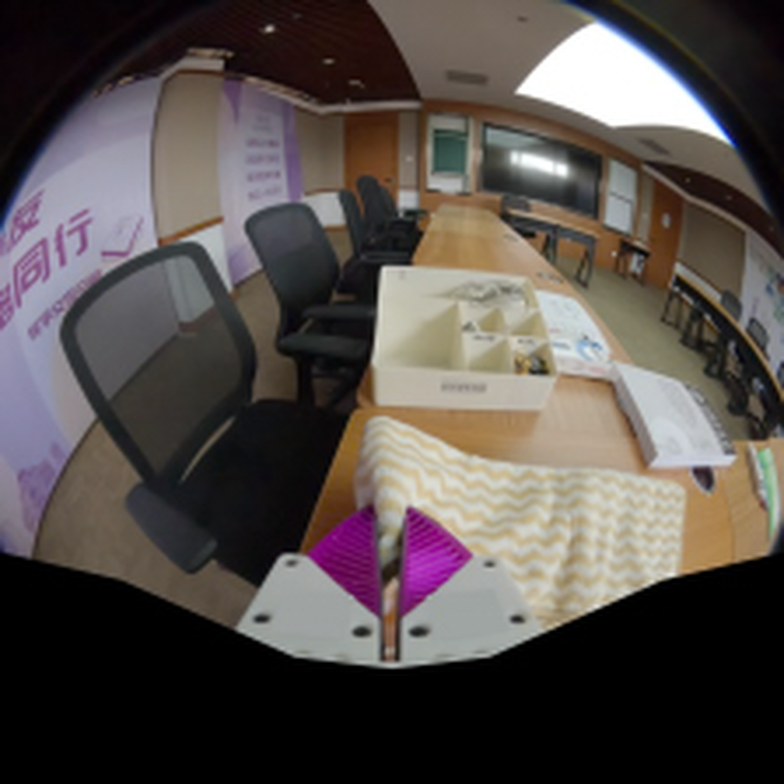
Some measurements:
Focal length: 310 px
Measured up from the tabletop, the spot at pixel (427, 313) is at 7 cm.
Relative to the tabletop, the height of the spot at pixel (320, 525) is 0 cm.
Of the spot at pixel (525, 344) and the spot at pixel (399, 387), the spot at pixel (399, 387) is lower.
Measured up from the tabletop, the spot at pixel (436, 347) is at 3 cm.
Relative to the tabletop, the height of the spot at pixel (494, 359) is 5 cm.
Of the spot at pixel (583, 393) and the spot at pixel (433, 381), the spot at pixel (583, 393) is lower.
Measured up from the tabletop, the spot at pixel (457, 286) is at 10 cm.
